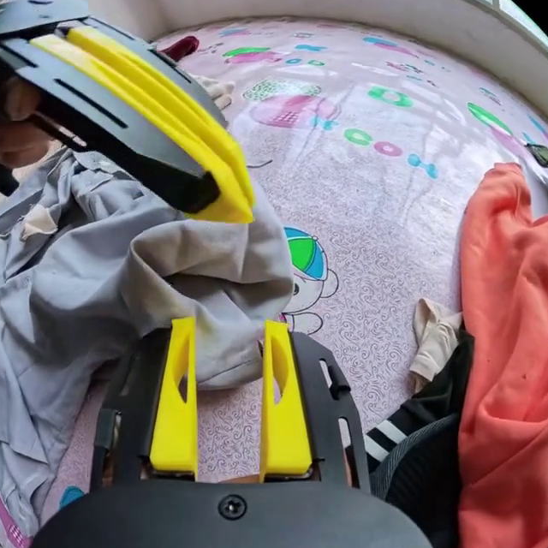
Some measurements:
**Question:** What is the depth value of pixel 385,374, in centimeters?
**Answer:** ~19.3 cm

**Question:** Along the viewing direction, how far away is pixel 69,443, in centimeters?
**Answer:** ~16.1 cm

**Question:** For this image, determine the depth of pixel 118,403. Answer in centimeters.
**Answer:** ~5.8 cm

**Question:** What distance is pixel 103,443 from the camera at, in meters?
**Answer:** ~0.045 m

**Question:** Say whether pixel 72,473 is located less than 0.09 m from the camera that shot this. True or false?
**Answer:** False

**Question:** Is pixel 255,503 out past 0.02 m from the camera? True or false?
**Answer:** True

